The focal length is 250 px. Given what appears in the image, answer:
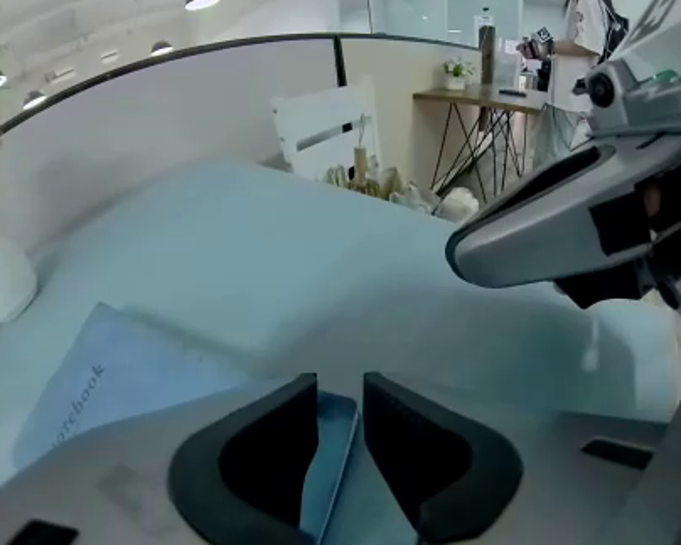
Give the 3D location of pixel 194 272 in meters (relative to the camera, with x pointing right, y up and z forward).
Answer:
(-0.135, -0.002, 0.217)

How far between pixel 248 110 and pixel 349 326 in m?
0.663

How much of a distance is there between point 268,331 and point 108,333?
12.1cm

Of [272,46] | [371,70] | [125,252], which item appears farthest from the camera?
[371,70]

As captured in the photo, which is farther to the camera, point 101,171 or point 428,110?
point 428,110

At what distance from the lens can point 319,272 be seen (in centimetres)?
20.0

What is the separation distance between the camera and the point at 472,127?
1.600 metres

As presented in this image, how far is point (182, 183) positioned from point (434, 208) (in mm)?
542

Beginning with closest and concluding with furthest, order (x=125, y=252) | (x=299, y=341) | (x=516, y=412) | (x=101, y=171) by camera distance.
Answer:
(x=516, y=412) → (x=299, y=341) → (x=125, y=252) → (x=101, y=171)

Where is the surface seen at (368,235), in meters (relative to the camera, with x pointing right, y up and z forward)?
(0.026, 0.034, 0.230)

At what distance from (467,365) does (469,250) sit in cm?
7.3

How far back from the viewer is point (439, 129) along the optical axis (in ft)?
4.494

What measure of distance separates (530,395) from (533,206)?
100 millimetres

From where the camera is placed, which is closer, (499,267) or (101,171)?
(499,267)

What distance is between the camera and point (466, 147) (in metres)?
1.662

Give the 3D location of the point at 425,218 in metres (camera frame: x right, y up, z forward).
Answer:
(0.084, 0.052, 0.240)

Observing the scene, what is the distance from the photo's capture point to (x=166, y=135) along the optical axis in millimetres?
456

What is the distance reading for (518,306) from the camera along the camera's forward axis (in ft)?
0.507

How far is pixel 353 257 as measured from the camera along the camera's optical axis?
0.687 ft

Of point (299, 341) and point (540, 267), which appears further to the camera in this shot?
point (299, 341)

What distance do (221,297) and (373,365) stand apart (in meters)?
0.126

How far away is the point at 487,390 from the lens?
12.0cm

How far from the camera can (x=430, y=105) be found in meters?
1.207
